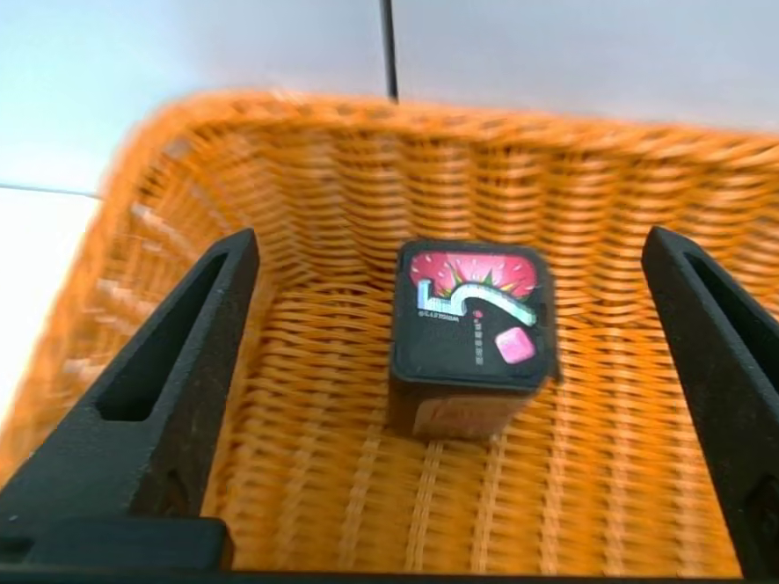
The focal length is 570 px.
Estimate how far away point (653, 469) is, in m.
0.215
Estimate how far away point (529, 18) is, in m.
0.163
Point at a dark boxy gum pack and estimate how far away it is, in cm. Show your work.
Location: (475, 354)
Endpoints: (392, 337), (556, 346)
Apparent size = √((556 − 392)² + (346 − 337)²) = 164 px
Physical size ≈ 4.4 cm
Distance = focal length × physical size / apparent size = 570 × 4.4 / 164 = 15.3 cm
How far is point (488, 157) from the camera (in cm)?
19.6
